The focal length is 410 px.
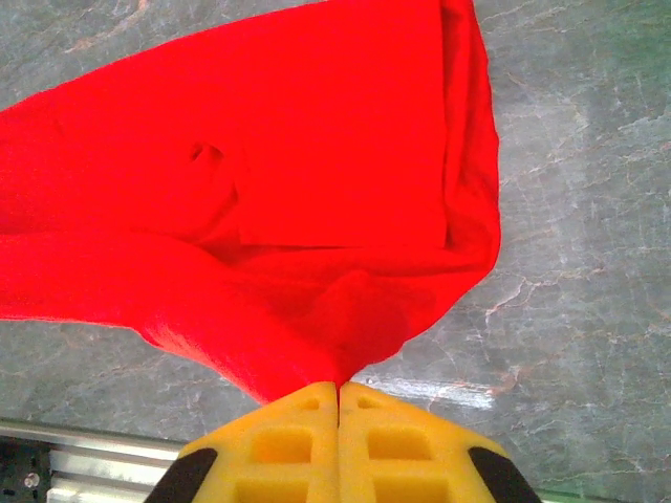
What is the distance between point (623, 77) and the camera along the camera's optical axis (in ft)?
0.976

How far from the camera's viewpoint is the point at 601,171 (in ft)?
0.996

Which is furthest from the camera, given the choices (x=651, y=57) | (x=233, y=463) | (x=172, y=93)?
(x=172, y=93)

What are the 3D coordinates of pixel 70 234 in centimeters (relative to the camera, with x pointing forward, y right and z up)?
(36.3, -24.0, 1.2)

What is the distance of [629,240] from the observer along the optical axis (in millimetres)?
301

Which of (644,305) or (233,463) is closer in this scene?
(233,463)

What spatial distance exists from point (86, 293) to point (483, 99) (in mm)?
346

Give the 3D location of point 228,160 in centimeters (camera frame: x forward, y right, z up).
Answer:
(34.5, -9.4, 7.4)

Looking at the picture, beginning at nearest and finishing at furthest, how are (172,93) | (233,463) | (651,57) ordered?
(233,463) → (651,57) → (172,93)

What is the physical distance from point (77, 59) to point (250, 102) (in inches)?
8.23

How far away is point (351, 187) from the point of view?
1.055 ft

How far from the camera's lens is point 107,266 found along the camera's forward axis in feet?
1.074

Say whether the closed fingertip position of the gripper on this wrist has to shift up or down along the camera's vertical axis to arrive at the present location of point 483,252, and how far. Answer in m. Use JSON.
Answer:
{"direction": "up", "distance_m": 0.032}

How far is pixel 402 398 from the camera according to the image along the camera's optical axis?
0.346 meters

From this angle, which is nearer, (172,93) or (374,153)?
(374,153)

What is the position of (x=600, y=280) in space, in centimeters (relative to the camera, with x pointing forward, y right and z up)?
(30.7, 19.7, -2.4)

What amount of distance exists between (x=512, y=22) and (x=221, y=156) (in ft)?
0.837

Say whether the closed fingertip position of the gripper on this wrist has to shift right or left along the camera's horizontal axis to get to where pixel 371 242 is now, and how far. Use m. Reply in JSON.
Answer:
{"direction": "right", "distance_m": 0.024}

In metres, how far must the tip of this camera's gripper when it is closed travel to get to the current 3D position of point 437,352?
0.262

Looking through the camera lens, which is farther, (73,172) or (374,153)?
(73,172)

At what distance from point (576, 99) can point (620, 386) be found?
0.721 ft

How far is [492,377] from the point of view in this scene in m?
0.328

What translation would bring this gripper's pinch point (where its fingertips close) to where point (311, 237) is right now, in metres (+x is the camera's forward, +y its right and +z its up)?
(0.236, -0.023, 0.044)

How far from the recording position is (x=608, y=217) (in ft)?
0.998

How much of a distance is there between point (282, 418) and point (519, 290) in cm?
29.0

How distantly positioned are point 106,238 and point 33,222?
0.329 feet

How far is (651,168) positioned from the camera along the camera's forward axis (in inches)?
11.66
